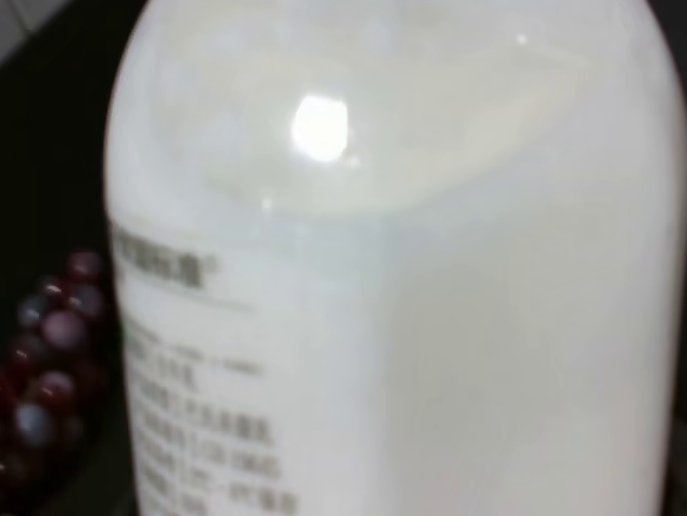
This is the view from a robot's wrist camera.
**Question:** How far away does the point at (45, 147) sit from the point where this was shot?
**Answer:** 50.4 centimetres

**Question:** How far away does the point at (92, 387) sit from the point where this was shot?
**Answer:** 41.5 centimetres

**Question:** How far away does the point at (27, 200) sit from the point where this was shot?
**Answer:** 48.4 centimetres

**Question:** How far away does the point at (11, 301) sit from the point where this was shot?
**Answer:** 44.9 centimetres

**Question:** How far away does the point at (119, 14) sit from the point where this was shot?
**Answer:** 55.7 centimetres

